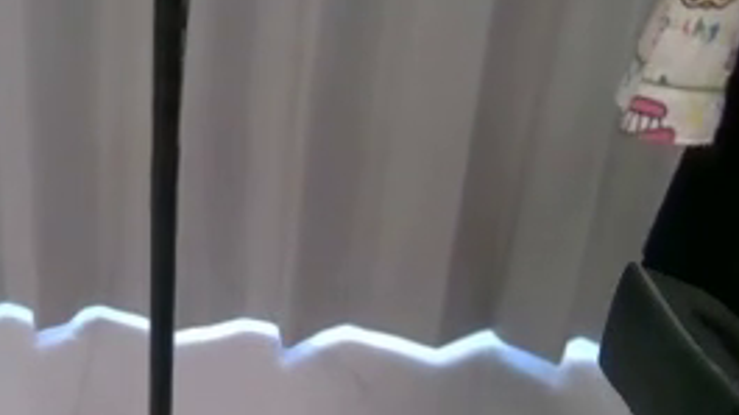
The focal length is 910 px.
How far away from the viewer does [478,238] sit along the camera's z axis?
1.58 meters

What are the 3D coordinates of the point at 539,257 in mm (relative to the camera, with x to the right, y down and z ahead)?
(267, 85, 1548)

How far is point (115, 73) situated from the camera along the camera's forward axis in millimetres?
1424

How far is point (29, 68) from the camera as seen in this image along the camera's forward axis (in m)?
1.35

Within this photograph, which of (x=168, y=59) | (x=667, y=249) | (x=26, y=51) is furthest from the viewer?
(x=26, y=51)

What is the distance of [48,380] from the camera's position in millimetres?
1299

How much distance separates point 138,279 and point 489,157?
1.991ft

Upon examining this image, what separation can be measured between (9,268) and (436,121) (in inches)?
29.12

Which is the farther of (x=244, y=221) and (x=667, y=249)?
(x=244, y=221)

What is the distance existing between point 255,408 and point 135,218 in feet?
1.30

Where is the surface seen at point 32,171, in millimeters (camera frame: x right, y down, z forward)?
(-533, -63, 1395)

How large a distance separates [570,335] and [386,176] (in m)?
0.40

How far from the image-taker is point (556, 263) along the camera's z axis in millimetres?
1529

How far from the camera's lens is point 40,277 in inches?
56.78

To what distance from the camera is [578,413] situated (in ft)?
4.74

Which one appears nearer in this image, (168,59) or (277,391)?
(168,59)

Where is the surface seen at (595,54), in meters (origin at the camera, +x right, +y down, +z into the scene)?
(0.318, -0.218, 1.445)

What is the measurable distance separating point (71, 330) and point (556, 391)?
789mm

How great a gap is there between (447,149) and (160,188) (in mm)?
747

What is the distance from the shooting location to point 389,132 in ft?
4.98

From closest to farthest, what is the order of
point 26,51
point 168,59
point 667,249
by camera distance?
1. point 168,59
2. point 667,249
3. point 26,51

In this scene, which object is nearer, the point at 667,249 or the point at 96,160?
the point at 667,249

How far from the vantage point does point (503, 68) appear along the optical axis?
1.48m
